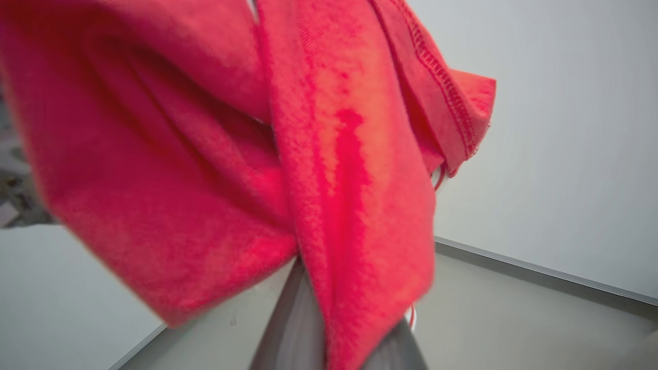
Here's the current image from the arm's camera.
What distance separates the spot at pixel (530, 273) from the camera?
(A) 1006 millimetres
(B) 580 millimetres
(B) 580 millimetres
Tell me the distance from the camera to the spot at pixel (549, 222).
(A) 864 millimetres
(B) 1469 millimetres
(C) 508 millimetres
(C) 508 millimetres
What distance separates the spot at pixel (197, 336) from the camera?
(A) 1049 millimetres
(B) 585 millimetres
(B) 585 millimetres
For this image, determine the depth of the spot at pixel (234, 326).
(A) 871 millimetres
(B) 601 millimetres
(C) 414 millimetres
(B) 601 millimetres
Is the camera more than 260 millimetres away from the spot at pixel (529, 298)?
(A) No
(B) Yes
(B) Yes
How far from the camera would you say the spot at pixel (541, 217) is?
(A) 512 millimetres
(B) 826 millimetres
(A) 512 millimetres
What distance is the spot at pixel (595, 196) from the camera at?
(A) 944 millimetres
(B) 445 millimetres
(B) 445 millimetres
